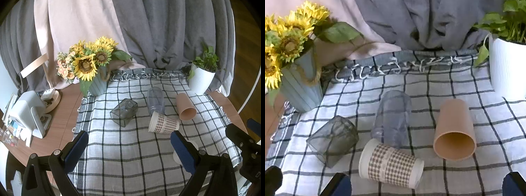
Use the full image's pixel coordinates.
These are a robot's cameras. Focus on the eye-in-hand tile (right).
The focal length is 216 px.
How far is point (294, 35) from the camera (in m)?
0.363
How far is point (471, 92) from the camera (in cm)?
52.4
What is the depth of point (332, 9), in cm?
48.7
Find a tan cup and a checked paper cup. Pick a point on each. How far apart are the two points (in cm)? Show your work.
Tan cup: pixel (455, 131), depth ≈ 34.5 cm
Checked paper cup: pixel (390, 165), depth ≈ 32.7 cm
Offset in the image plane ≈ 11.4 cm
Depth offset = 34.5 - 32.7 = 1.8 cm
Total distance = √(offset in the image plane² + depth offset²) = √(11.4² + 1.8²) = 11.5 cm
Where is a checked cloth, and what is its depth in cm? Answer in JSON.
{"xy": [479, 191], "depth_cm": 33.7}
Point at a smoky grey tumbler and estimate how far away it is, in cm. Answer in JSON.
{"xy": [332, 139], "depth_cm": 39.8}
